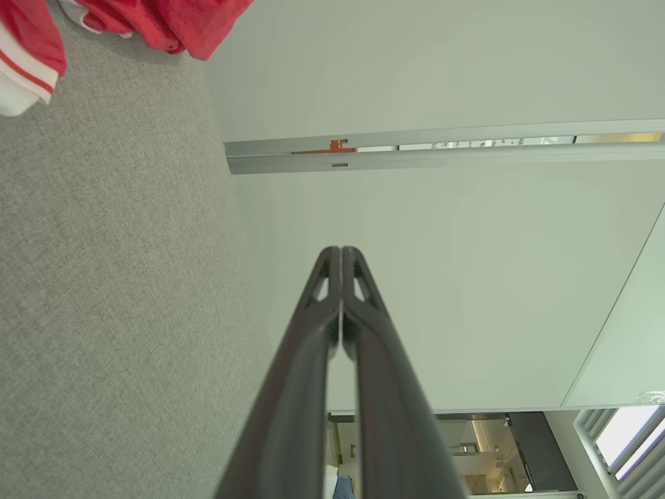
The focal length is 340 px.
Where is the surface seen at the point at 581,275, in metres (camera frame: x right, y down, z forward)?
(0.657, 0.069, 0.889)

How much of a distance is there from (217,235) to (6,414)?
233 millimetres

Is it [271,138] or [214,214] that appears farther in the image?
[271,138]

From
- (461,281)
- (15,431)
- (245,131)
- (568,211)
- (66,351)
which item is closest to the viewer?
(15,431)

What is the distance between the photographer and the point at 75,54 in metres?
0.172

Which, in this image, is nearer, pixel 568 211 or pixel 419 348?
pixel 568 211

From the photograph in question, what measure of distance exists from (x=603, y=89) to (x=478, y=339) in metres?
0.723

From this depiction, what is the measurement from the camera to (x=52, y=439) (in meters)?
0.159

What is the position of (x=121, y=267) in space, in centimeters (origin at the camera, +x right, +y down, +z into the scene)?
(-13.0, 1.1, 20.7)

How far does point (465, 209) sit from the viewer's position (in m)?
0.794

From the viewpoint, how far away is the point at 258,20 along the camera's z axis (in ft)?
1.930

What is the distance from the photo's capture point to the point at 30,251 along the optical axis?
0.490 feet

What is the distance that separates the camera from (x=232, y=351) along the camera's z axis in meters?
0.380

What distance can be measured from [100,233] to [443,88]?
0.649m

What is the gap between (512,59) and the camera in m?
0.614

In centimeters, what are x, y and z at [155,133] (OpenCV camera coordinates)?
(-13.0, -8.5, 24.5)

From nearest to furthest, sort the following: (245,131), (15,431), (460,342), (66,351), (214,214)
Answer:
1. (15,431)
2. (66,351)
3. (214,214)
4. (245,131)
5. (460,342)

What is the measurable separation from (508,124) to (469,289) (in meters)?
0.444

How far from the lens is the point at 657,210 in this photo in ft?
2.508

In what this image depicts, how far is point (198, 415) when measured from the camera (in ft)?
0.974

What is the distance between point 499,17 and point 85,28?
65.4 centimetres

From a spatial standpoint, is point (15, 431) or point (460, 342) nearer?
point (15, 431)

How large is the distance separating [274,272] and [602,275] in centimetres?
87.0
